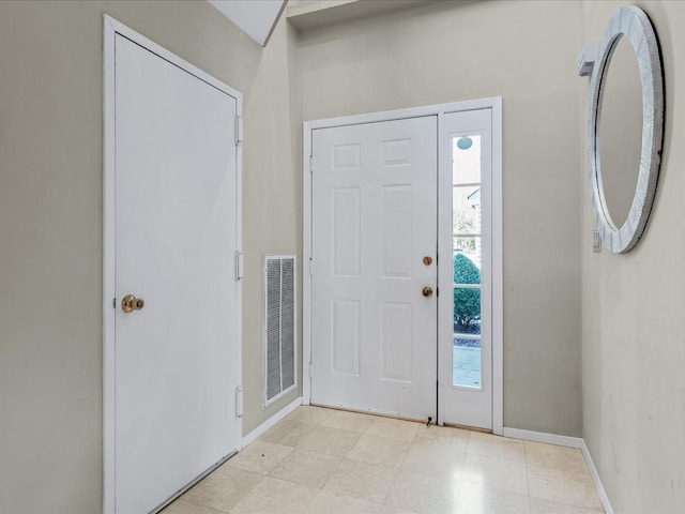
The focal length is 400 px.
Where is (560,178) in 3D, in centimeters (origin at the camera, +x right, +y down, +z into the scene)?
(132, -48, 245)

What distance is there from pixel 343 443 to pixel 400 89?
2371mm

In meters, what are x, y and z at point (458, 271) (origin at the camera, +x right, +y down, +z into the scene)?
(0.77, 0.10, 2.68)

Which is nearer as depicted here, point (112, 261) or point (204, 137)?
point (112, 261)

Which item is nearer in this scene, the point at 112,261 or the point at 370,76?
the point at 112,261

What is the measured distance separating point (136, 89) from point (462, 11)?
2147mm

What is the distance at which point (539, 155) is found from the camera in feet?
8.18

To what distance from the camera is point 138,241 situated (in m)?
1.70

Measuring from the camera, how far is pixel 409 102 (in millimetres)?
2812

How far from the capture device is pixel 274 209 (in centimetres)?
273

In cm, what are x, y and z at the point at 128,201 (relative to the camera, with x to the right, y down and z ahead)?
(-87, -22, 165)

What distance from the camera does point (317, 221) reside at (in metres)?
3.05

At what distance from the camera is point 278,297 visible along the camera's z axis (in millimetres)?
2777

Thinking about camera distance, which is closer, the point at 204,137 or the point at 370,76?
the point at 204,137

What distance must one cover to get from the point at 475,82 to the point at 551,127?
563 mm

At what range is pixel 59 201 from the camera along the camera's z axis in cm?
141

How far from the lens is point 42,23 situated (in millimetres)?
1352

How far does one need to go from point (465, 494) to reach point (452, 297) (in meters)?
1.15

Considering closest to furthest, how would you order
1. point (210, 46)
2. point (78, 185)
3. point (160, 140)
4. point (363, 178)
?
point (78, 185)
point (160, 140)
point (210, 46)
point (363, 178)

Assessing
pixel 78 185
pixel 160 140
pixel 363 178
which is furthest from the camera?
pixel 363 178

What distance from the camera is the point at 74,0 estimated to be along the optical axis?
4.76 ft

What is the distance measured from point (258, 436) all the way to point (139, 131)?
186 cm

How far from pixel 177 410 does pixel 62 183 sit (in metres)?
1.12
